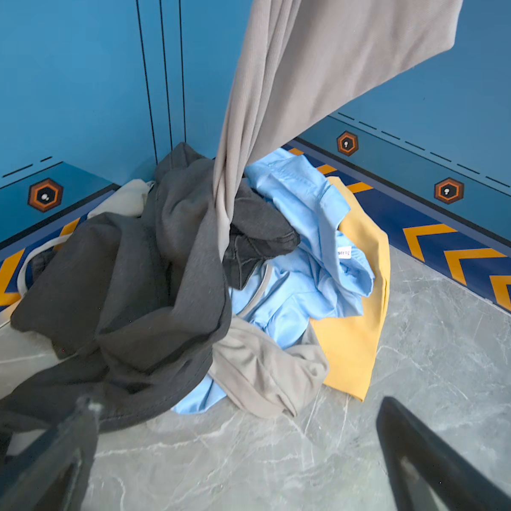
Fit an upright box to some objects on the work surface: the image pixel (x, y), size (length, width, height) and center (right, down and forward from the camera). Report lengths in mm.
- dark gray garment: [263, 379], [134, 88, 51], [14, 134, 358] mm

